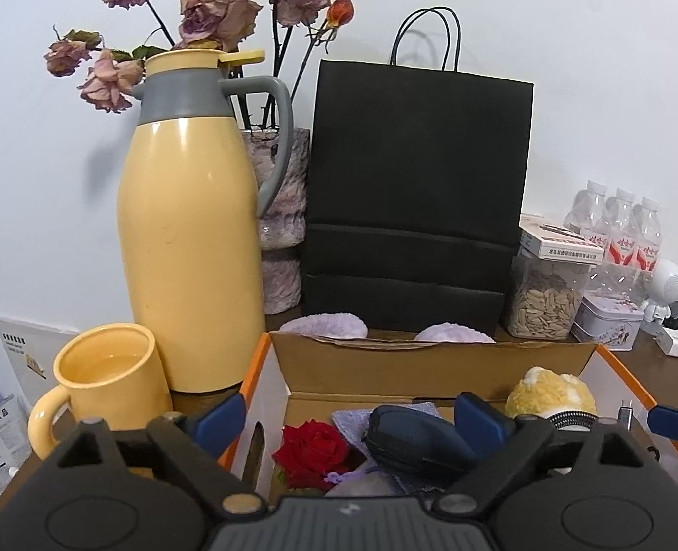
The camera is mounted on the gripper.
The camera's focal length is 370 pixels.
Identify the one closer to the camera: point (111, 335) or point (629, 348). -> point (111, 335)
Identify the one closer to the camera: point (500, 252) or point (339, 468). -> point (339, 468)
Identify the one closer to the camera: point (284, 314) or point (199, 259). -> point (199, 259)
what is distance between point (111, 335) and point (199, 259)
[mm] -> 113
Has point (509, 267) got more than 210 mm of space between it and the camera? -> yep
